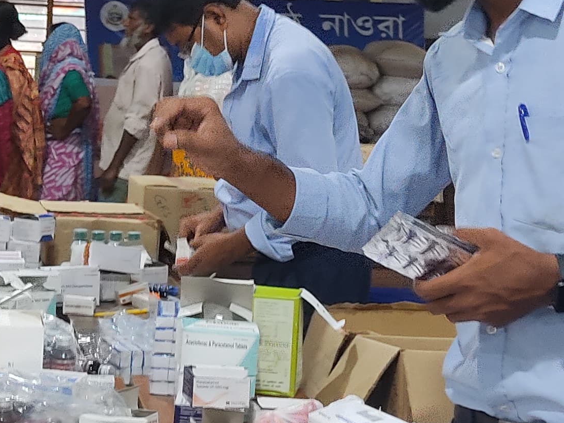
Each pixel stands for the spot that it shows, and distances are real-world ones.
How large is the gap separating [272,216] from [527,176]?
1.42 feet

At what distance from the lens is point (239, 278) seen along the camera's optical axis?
11.0 ft

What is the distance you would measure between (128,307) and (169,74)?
417 cm

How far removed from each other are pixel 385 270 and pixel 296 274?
921 millimetres

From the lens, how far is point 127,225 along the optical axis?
3851 millimetres

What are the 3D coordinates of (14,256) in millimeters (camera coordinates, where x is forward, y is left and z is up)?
(3267, 705, -118)

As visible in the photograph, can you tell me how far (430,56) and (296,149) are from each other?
4.69 feet

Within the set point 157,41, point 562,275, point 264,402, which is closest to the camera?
point 562,275

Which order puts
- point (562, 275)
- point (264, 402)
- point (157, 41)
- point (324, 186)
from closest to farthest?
point (562, 275), point (324, 186), point (264, 402), point (157, 41)

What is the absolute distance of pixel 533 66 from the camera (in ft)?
5.30

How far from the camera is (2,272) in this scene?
9.85ft

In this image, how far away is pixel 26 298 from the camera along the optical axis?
2780mm

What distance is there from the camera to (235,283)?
244cm

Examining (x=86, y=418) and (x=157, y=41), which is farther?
(x=157, y=41)

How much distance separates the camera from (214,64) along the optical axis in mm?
3978

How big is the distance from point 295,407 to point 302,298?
0.56 metres

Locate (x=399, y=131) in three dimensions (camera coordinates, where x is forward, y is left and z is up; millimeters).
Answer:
(1933, -176, 123)

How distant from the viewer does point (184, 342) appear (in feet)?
7.54

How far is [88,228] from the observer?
149 inches

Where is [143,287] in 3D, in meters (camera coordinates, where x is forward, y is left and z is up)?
(3.39, 0.38, -0.20)

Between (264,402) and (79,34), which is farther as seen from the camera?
(79,34)

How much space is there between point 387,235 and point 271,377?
36.4 inches
